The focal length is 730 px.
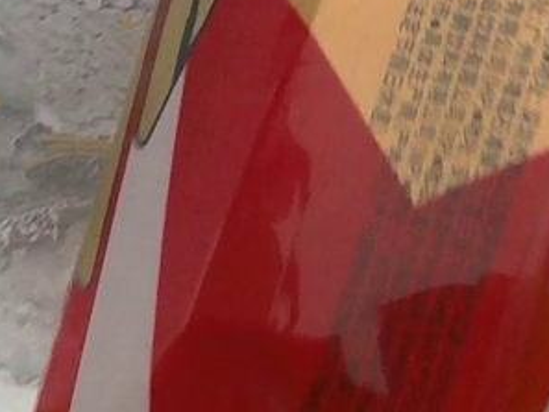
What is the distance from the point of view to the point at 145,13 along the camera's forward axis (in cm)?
13.3

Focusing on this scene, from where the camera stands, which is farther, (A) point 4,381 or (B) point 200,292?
(A) point 4,381

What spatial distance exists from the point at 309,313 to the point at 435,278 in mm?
14

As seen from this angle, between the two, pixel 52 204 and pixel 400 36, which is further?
pixel 52 204

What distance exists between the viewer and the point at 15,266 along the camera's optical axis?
0.139 metres

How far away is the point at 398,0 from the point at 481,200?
0.88 inches

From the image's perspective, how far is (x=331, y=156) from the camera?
73mm

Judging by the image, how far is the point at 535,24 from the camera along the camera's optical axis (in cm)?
7.3

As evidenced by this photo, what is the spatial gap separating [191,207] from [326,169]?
14 millimetres

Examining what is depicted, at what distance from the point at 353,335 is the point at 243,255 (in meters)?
0.014

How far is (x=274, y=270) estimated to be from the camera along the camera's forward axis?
2.94 inches

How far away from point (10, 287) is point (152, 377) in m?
0.073

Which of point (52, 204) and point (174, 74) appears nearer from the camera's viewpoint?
point (174, 74)

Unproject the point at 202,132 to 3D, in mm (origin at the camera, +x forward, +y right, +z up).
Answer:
(75, -7, 8)

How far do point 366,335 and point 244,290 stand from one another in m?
0.014

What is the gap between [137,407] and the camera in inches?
3.07

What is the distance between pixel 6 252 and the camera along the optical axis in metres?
0.139

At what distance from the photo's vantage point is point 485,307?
7.8 cm

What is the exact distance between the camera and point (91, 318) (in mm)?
81

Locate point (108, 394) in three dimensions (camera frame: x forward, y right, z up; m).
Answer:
(0.079, -0.018, -0.020)

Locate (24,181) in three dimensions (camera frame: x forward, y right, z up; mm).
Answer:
(137, -47, 5)
